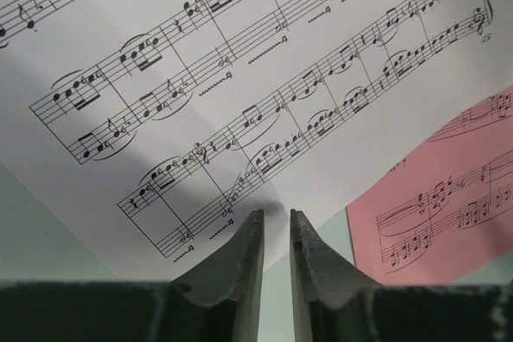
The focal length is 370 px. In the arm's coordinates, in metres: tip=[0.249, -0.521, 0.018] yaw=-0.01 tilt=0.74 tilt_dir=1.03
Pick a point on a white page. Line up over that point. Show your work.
White page: pixel (138, 96)
Going straight down, the gripper lands at: (270, 213)
Gap right in the image ≈ -0.046 m
Gap up in the image ≈ 0.050 m
Image right, in the arm's axes = (cos(yaw), sin(yaw)) = (cos(-0.01), sin(-0.01)) = (1.000, -0.010)
Image up, in the arm's axes = (-sin(yaw), cos(yaw)) = (0.010, 1.000)
Move = gap right × image right + gap up × image up = -0.046 × (1.000, -0.010) + 0.050 × (0.010, 1.000) = (-0.045, 0.050) m
Goal = tip + move = (0.249, -0.521) + (-0.045, 0.050) = (0.204, -0.471) m
Distance to move = √((-0.045)² + 0.050²) = 0.067 m
Lined up already (within 0.02 m)? 0.067 ≥ 0.02, so no
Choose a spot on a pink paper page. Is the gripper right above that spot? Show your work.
Pink paper page: pixel (492, 178)
Going straight down, the gripper lands at: (270, 213)
Gap right in the image ≈ 0.136 m
Gap up in the image ≈ -0.002 m
Image right, in the arm's axes = (cos(yaw), sin(yaw)) = (cos(-0.01), sin(-0.01)) = (1.000, -0.010)
Image up, in the arm's axes = (-sin(yaw), cos(yaw)) = (0.010, 1.000)
Move = gap right × image right + gap up × image up = 0.136 × (1.000, -0.010) + (-0.002) × (0.010, 1.000) = (0.136, -0.003) m
Goal = tip + move = (0.249, -0.521) + (0.136, -0.003) = (0.385, -0.524) m
Distance to move = √(0.136² + (-0.003)²) = 0.136 m
Lined up (within 0.02 m)? 0.136 ≥ 0.02, so no
